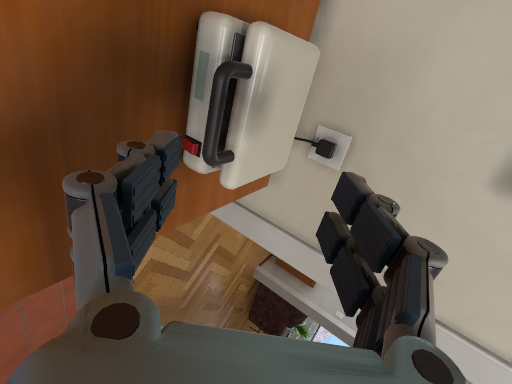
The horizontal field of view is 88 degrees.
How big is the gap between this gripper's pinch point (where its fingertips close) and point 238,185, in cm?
21.3

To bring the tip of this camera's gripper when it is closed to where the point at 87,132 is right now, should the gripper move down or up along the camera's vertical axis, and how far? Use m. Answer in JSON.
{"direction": "up", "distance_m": 0.065}

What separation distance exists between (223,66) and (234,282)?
3023mm

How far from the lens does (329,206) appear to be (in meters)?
0.656

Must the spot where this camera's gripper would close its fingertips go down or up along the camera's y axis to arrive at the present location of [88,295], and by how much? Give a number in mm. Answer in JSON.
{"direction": "down", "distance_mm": 18}

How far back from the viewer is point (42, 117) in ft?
0.776

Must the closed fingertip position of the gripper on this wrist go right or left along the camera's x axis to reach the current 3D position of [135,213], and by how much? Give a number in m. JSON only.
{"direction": "left", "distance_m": 0.044}

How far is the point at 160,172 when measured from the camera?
124mm

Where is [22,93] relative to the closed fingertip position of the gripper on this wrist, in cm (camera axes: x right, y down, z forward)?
(-19.2, -8.5, 6.9)

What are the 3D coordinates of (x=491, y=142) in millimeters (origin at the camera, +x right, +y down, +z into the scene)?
(406, -85, 457)

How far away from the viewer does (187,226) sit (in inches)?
70.93

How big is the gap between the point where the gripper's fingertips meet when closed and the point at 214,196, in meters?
0.379

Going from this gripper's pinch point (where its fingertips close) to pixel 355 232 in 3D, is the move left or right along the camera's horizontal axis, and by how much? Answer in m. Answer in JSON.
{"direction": "right", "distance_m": 0.048}

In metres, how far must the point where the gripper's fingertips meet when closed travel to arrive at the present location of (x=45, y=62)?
0.221

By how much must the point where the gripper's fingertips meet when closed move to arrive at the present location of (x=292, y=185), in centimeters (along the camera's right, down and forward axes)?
(9.7, -2.1, 55.1)

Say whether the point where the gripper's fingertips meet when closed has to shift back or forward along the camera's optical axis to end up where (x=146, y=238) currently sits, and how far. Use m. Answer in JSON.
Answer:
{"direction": "back", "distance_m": 0.030}

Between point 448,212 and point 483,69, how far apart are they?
25.6 centimetres

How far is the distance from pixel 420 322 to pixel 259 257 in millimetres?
3404

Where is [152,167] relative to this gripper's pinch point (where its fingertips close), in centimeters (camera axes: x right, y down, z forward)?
(-4.1, -1.4, -4.2)

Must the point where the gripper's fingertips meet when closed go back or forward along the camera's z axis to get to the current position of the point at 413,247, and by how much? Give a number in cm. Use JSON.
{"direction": "back", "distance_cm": 5.3}
